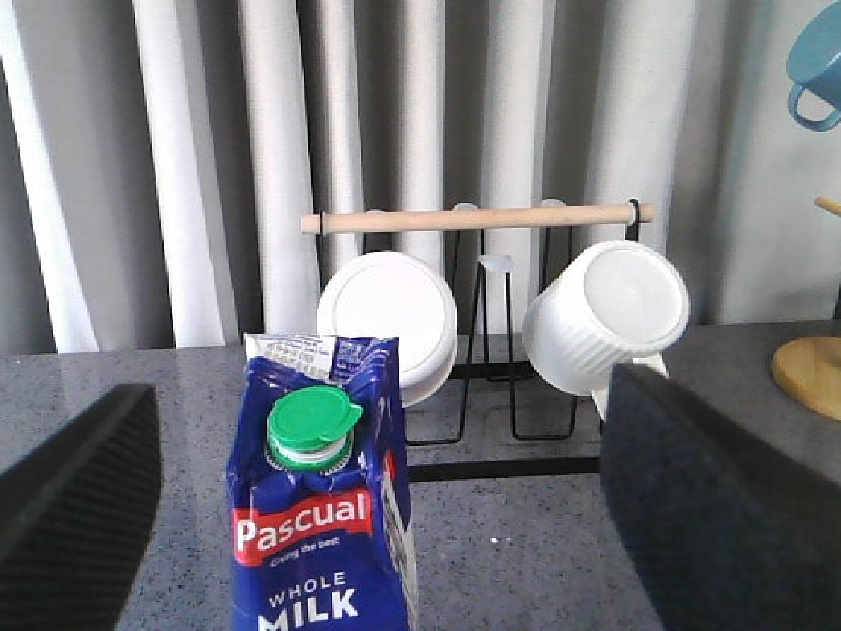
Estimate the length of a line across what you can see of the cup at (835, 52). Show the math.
Actual size: about 8.8 cm
Endpoints: (835, 3), (835, 125)
Size in pixels = 125 - 3 = 122 px
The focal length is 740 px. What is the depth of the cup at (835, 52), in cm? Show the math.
Depth = focal length * actual size / size in pixels = 740 * 8.8 / 122 = 53.4 cm
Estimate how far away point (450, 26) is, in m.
0.626
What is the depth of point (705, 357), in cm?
67.9
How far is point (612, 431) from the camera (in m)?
0.103
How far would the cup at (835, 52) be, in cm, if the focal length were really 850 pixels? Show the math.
Depth = focal length * actual size / size in pixels = 850 * 8.8 / 122 = 61.3 cm
